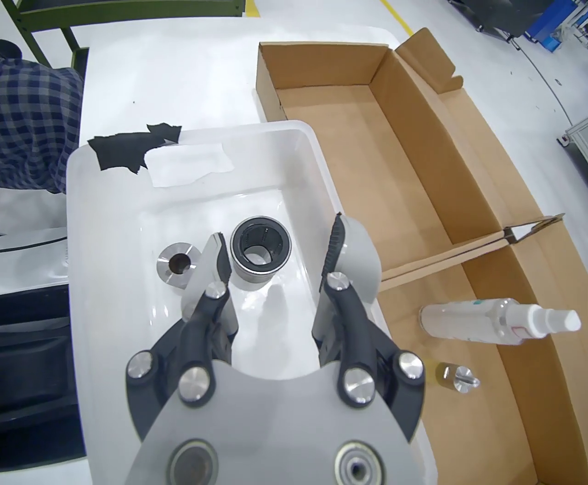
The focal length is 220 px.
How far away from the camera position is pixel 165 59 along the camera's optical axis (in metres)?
0.327

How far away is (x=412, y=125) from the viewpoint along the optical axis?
0.323 metres

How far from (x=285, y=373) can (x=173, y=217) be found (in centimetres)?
20.8

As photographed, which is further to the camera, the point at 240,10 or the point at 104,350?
the point at 240,10

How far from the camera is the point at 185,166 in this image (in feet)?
0.665

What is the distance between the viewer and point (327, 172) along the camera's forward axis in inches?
7.43

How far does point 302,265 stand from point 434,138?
256 mm

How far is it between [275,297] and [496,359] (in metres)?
0.300

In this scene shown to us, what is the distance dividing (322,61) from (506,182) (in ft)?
1.318

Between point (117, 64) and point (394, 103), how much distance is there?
0.429 meters

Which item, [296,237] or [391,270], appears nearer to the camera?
[391,270]

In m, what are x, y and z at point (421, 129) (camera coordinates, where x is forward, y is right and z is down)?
(0.312, 0.196, -0.147)

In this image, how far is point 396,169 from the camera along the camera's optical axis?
1.080 feet

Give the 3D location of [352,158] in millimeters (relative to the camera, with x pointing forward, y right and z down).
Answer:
(322, 95, -105)

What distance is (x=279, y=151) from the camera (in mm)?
221

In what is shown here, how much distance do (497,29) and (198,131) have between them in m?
4.110

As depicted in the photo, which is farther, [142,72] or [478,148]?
[478,148]

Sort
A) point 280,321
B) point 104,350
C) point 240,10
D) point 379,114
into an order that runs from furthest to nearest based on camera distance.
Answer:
point 240,10 → point 379,114 → point 280,321 → point 104,350

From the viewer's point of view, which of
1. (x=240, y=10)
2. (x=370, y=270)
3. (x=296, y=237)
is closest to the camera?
(x=370, y=270)

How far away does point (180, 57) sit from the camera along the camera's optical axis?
0.333 m

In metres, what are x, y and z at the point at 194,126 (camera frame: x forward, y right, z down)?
(0.295, -0.127, -0.139)

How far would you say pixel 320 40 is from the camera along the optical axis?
16.18 inches

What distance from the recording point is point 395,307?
257 millimetres
